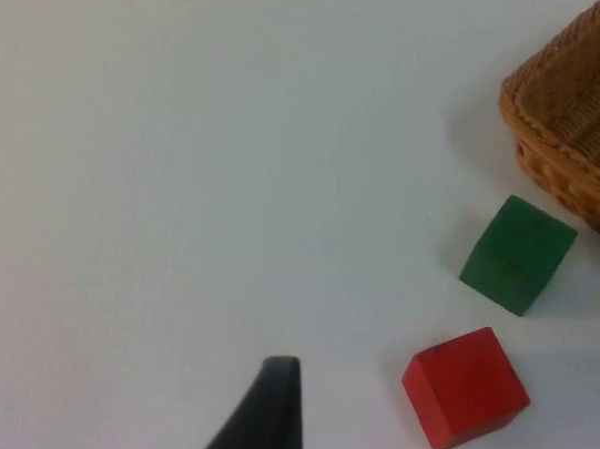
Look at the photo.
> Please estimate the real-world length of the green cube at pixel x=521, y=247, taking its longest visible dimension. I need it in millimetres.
About 66 millimetres, I think.
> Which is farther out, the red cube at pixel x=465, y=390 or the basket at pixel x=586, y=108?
the basket
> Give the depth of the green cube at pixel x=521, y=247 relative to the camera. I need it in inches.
Depth: 16.8 inches.
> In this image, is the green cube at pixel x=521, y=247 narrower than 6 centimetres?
yes
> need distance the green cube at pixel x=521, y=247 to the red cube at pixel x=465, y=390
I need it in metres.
It's about 0.102 metres.
